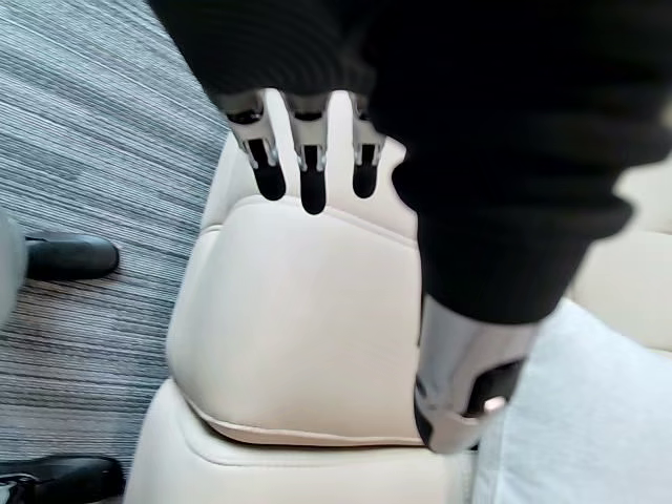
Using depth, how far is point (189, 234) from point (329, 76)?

Roughly 56.4 cm.

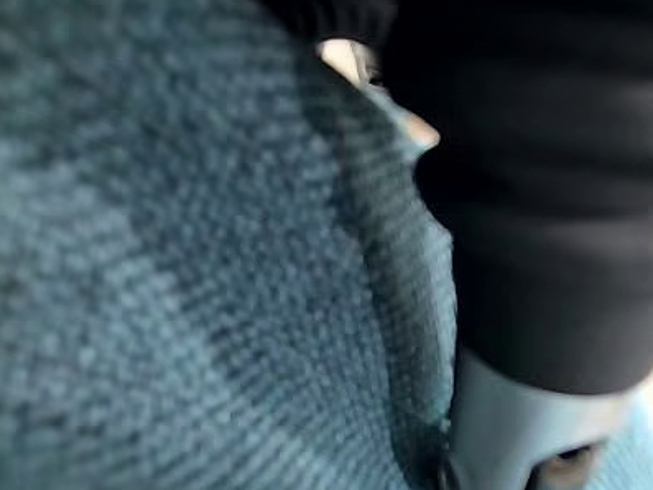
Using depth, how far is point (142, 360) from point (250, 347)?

Roughly 1.6 cm.

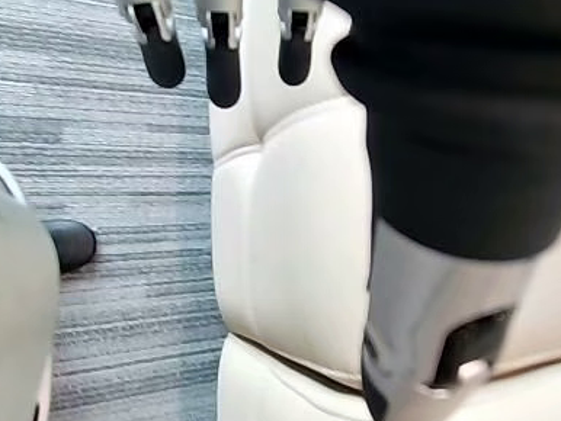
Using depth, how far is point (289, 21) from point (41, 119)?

Roughly 51.2 cm.

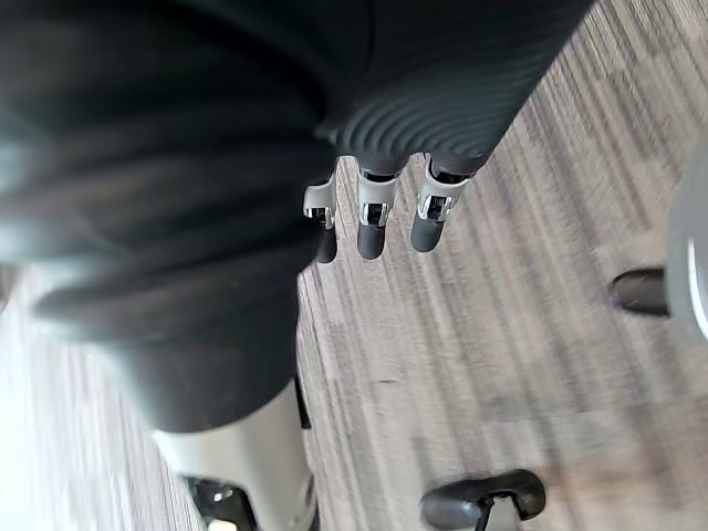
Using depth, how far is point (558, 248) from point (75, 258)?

Roughly 65.0 cm.

